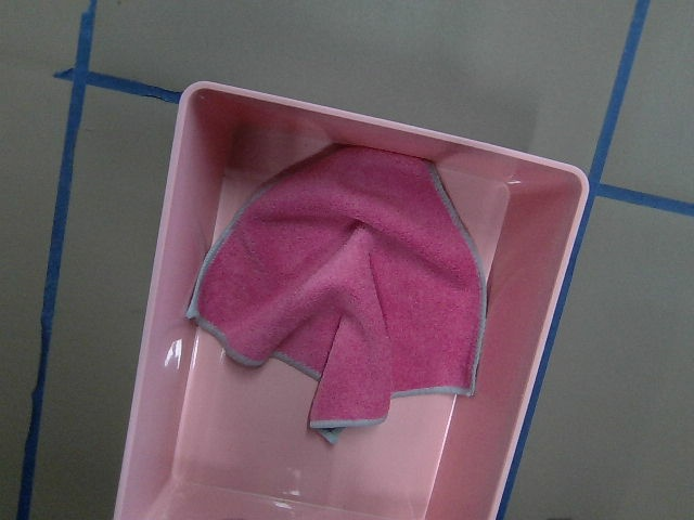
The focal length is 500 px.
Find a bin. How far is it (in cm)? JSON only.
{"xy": [175, 326], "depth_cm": 35.1}
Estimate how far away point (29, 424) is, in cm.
41.4
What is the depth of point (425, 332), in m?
0.411
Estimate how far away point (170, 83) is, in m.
0.380
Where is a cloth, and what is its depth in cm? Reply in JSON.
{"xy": [347, 282], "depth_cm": 37.0}
